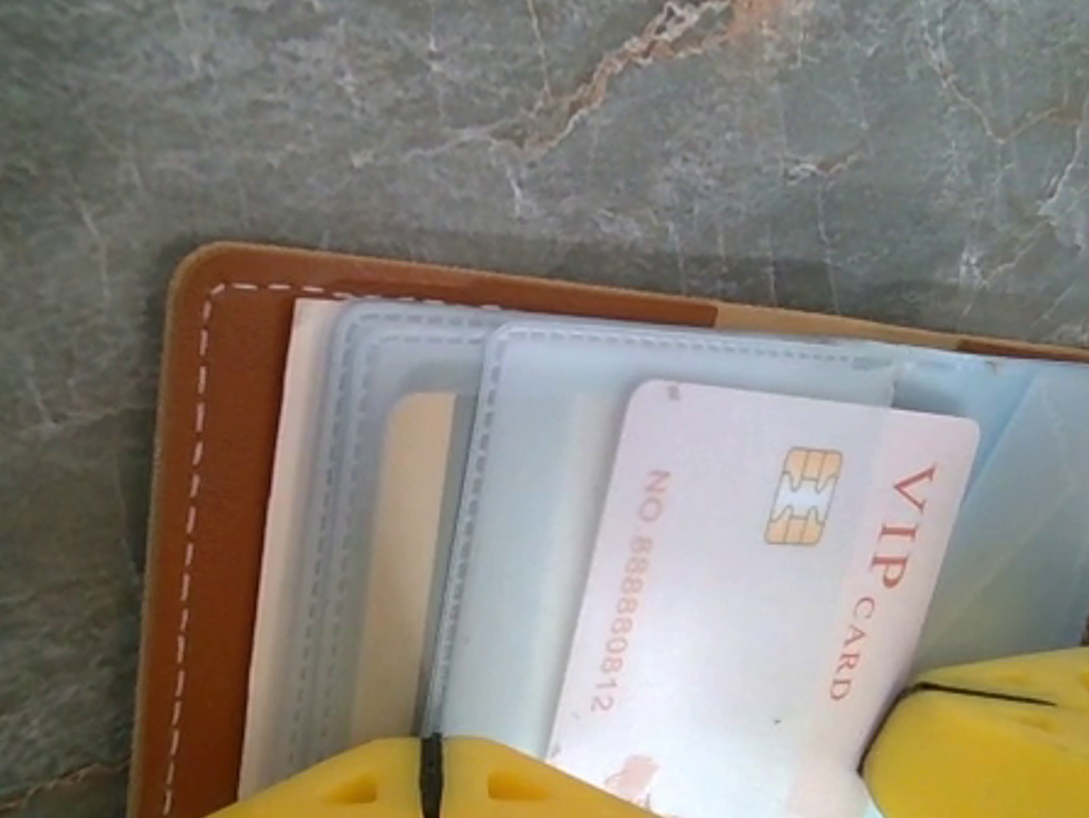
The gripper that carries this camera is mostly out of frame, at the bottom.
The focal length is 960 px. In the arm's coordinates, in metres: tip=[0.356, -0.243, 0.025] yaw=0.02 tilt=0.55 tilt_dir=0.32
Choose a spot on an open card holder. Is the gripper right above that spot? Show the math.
Open card holder: pixel (201, 579)
Where the gripper would land: (376, 730)
Offset right in the picture ≈ -0.018 m
Offset up in the picture ≈ 0.024 m
Picture right, in the arm's axes = (cos(yaw), sin(yaw)) = (cos(0.02), sin(0.02)) = (1.000, 0.020)
Picture up, in the arm's axes = (-sin(yaw), cos(yaw)) = (-0.020, 1.000)
Move = offset right × picture right + offset up × picture up = -0.018 × (1.000, 0.020) + 0.024 × (-0.020, 1.000) = (-0.018, 0.024) m
New position = tip + move = (0.356, -0.243) + (-0.018, 0.024) = (0.338, -0.219) m
Length of the move = √((-0.018)² + 0.024²) = 0.030 m
Lined up (within 0.02 m)? 0.030 ≥ 0.02, so no
